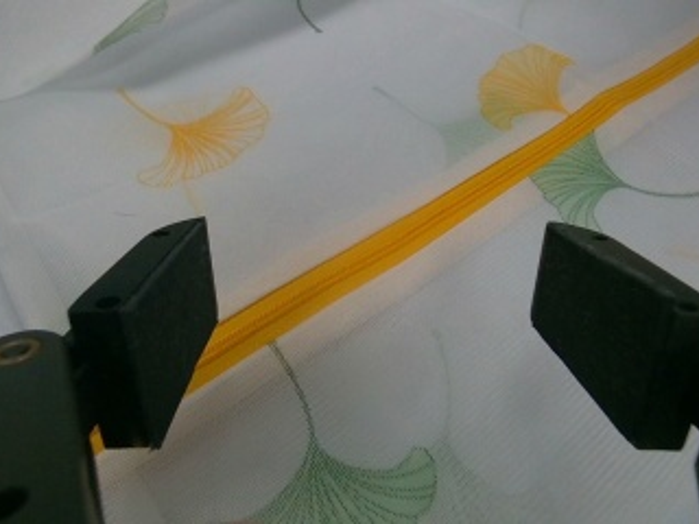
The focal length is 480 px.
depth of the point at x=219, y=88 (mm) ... 185
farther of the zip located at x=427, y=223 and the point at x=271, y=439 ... zip located at x=427, y=223
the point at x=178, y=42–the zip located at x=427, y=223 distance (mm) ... 133
